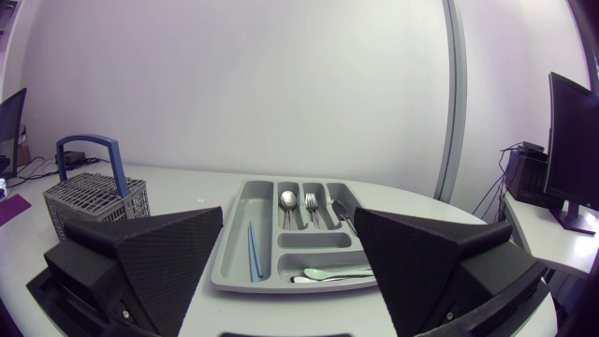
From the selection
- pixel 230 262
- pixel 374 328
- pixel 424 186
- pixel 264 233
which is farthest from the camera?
pixel 424 186

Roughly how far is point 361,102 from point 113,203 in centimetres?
80.0

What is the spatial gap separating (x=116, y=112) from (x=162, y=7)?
529mm

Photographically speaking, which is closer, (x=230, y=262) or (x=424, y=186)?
(x=230, y=262)

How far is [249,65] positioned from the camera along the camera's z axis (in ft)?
2.36

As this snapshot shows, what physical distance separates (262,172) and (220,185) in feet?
0.66

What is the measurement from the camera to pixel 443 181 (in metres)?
0.60

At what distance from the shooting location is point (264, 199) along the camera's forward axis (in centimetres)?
56.9

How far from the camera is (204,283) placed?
0.26 metres

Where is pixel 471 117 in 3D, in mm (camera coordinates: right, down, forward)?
(890, -199, 757)

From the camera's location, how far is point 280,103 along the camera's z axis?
757mm

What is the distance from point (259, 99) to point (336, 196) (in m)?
0.43

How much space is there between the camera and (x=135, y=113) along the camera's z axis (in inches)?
29.51

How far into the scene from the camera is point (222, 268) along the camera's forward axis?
0.27 metres

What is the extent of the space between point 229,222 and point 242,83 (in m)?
0.54

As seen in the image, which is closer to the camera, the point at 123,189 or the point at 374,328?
the point at 374,328

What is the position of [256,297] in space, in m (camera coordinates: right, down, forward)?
(-0.048, 0.195, 0.250)

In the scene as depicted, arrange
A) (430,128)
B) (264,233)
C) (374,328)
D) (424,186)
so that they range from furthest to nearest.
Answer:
(424,186), (430,128), (264,233), (374,328)

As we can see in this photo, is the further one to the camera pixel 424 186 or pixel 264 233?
pixel 424 186

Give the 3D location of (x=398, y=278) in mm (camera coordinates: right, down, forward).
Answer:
(39, 44, 61)

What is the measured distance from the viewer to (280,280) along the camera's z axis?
24.8 centimetres

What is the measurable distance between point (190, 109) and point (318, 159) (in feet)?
1.77

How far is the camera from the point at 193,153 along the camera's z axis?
79.8 cm
